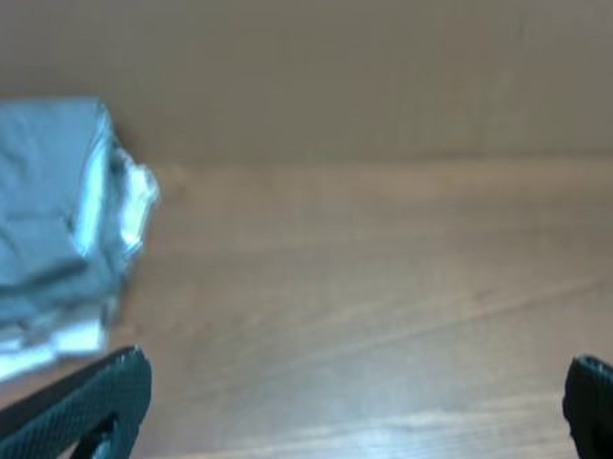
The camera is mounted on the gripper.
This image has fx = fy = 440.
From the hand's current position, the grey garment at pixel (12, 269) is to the left.
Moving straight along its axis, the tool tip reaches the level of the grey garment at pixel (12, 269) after 8.2 in.
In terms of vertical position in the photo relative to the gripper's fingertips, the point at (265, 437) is further down.
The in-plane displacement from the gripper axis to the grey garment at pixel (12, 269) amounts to 10.5 in to the left and 4.3 in down.
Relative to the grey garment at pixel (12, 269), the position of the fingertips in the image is lower.
